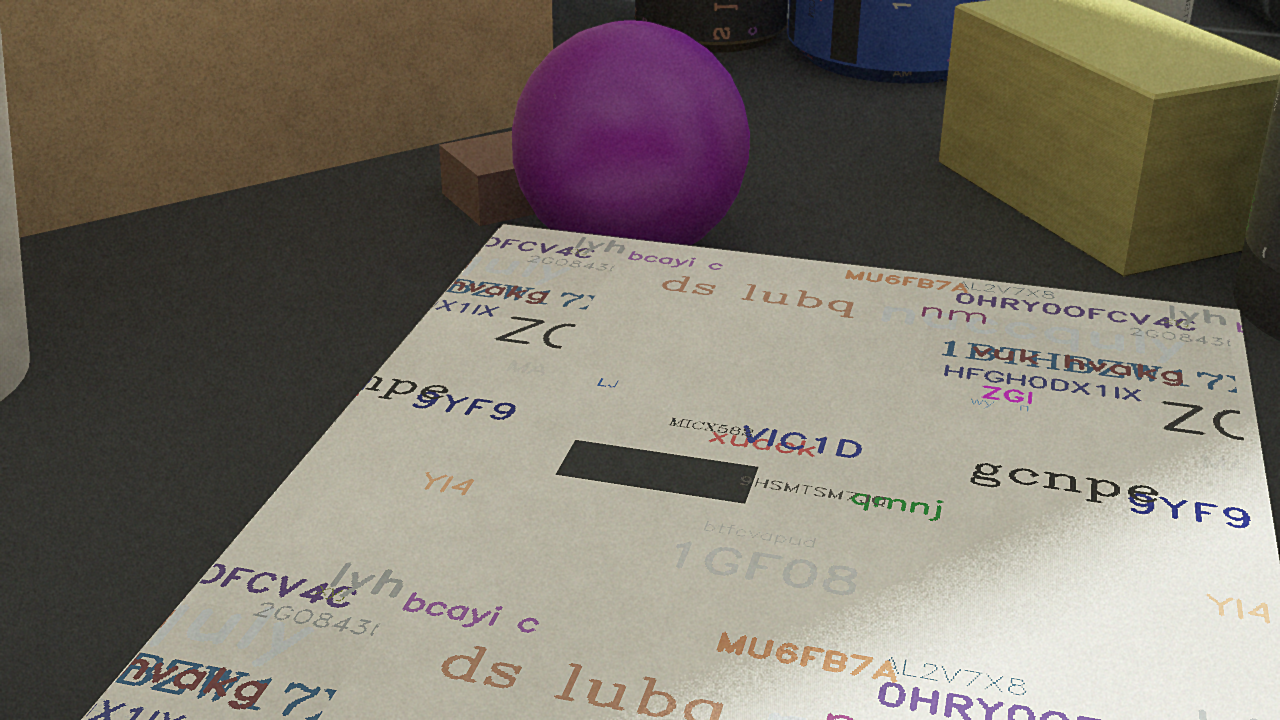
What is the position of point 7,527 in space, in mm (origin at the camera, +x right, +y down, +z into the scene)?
(-114, 30, 277)

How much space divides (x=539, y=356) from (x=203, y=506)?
0.068 metres

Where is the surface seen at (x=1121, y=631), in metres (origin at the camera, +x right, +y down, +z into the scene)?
(0.069, 0.039, 0.221)

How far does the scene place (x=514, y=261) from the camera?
1.077ft

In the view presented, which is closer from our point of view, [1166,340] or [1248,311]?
[1166,340]

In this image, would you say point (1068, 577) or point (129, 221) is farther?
point (129, 221)

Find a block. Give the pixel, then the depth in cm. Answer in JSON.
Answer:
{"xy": [1109, 126], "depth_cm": 36.3}

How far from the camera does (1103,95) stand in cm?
36.2

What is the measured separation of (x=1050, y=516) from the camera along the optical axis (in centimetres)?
24.6

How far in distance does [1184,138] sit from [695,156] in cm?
11.4

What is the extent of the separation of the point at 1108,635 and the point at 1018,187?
20.1 centimetres

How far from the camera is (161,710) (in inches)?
8.10

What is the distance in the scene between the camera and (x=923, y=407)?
0.905 feet

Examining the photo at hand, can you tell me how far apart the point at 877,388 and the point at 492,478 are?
2.93 inches

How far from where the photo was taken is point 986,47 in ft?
1.316

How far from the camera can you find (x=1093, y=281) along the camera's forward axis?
368 millimetres

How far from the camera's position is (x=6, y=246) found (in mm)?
308
